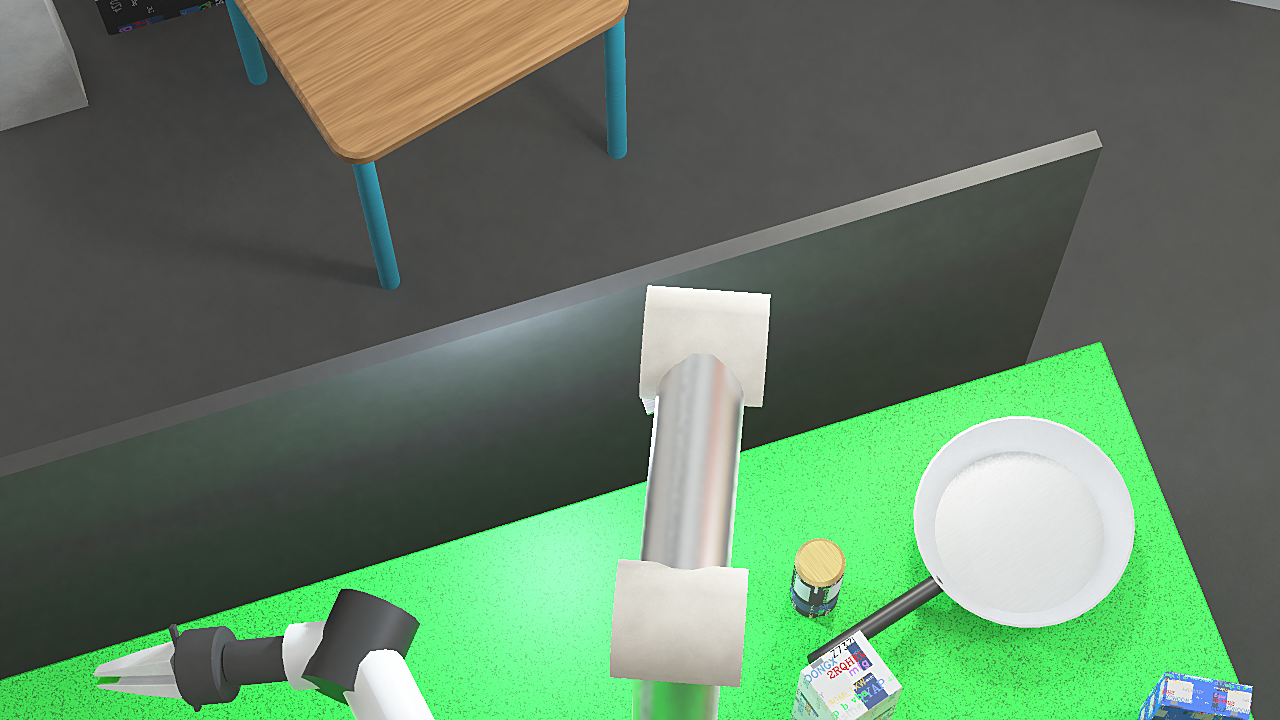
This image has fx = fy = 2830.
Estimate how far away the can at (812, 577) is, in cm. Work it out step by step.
Real size ≈ 5.1 cm
Edge pixels: (793, 573), (841, 583)
Size in the image = √((841 − 793)² + (583 − 573)²) = 49 px
Depth = focal length × real size / size in the image = 2830 × 5.1 / 49 = 294.6 cm
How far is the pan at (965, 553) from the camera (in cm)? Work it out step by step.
Real size ≈ 19.0 cm
Edge pixels: (948, 443), (975, 613)
Size in the image = √((975 − 948)² + (613 − 443)²) = 172 px
Depth = focal length × real size / size in the image = 2830 × 19.0 / 172 = 312.6 cm
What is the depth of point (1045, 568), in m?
3.096
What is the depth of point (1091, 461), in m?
3.112
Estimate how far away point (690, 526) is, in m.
2.458
